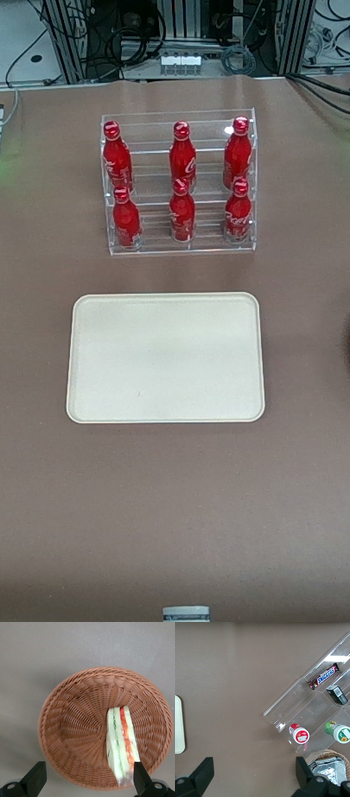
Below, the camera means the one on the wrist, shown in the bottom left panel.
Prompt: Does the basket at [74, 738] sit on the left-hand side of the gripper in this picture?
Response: yep

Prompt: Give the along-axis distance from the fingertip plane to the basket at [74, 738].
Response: Approx. 8.1 in.

